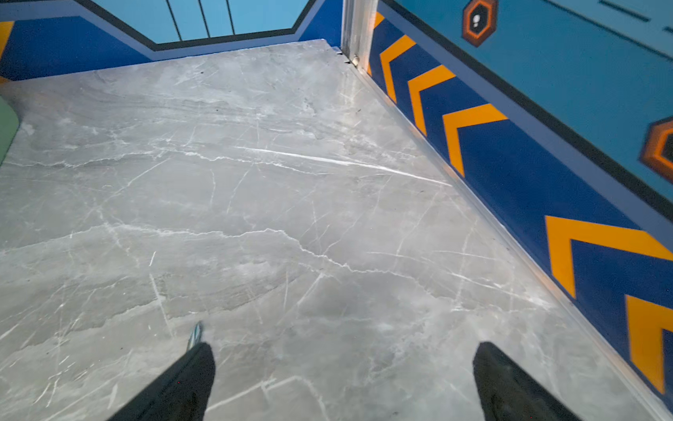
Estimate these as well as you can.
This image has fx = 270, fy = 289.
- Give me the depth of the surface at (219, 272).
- About 20.9 cm.
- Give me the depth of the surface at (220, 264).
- About 21.2 cm.
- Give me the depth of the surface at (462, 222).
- About 24.9 cm.
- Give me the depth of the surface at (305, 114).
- About 32.5 cm.
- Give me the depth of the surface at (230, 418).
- About 16.0 cm.
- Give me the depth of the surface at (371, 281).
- About 21.2 cm.
